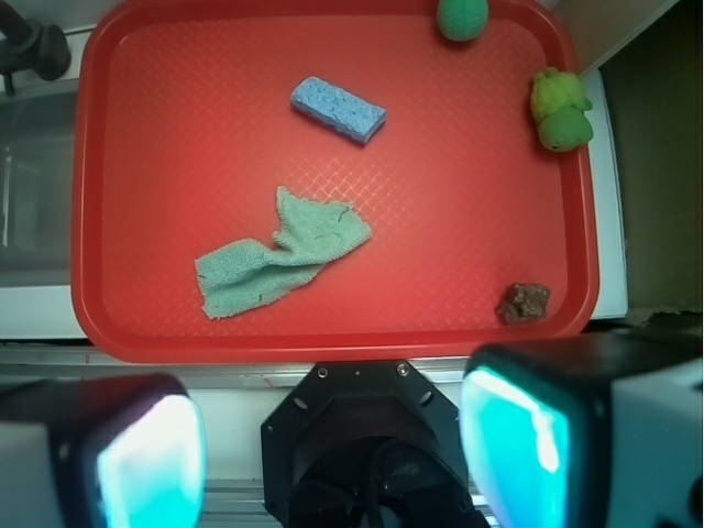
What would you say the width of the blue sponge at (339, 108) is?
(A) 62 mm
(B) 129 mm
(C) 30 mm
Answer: C
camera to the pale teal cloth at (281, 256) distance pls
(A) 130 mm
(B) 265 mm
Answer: B
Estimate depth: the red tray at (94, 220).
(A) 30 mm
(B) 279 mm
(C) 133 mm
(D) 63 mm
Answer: B
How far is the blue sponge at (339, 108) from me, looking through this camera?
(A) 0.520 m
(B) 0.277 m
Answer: B
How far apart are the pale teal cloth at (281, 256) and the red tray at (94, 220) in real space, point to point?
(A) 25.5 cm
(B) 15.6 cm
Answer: B
